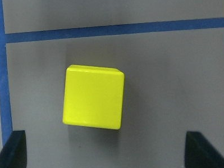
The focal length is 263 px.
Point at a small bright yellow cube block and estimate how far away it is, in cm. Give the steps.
Position in the image: (94, 96)
Endpoints: (64, 94), (123, 99)
Span in pixels = √((123 − 64)² + (99 − 94)²) = 59 px
True span ≈ 5.1 cm
Depth = focal length × true span / span in pixels = 263 × 5.1 / 59 = 22.7 cm
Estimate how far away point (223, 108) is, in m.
0.272
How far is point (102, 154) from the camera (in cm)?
28.0
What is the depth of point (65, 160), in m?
0.282
